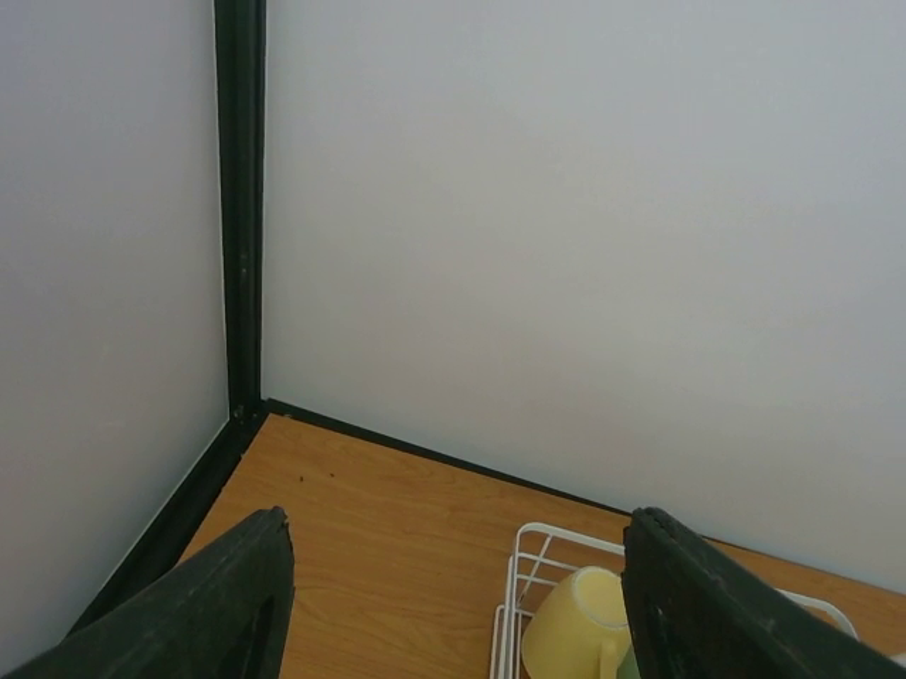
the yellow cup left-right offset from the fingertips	right 9.9 centimetres
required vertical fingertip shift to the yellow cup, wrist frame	down 33.0 centimetres
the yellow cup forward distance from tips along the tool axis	23.1 centimetres
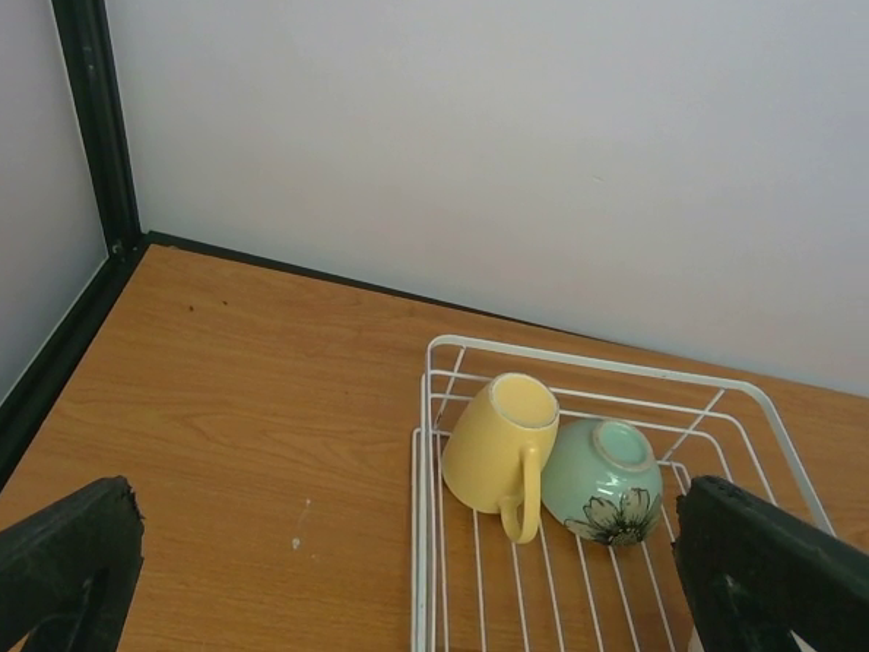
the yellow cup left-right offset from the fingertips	right 7.2 centimetres
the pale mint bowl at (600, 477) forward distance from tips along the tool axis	29.5 centimetres
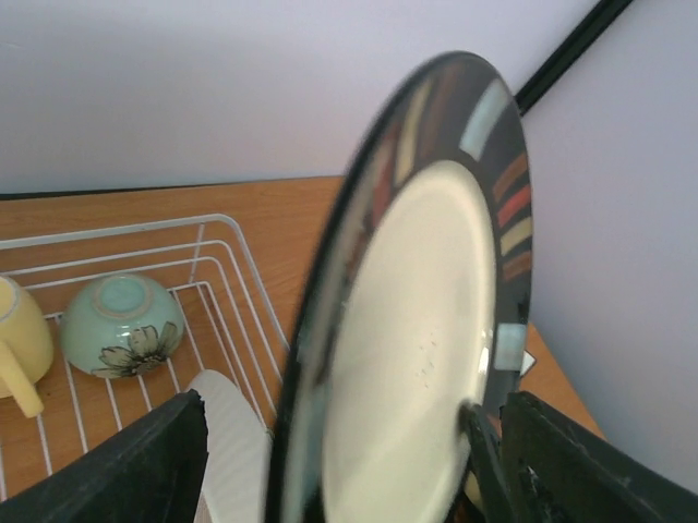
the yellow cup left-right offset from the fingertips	left 26.7 centimetres
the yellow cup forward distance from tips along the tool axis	21.6 centimetres
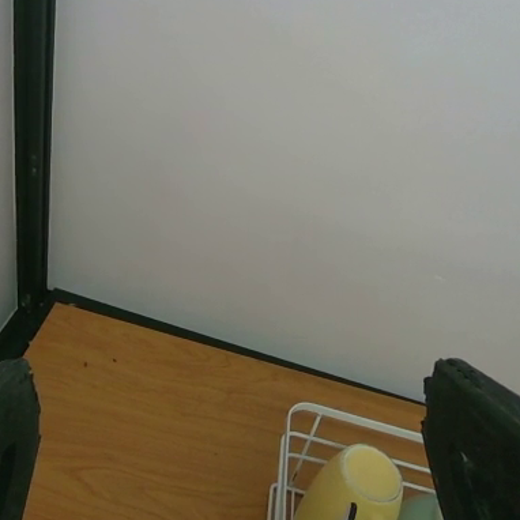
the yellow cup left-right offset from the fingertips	right 11.5 centimetres
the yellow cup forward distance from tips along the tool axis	24.4 centimetres
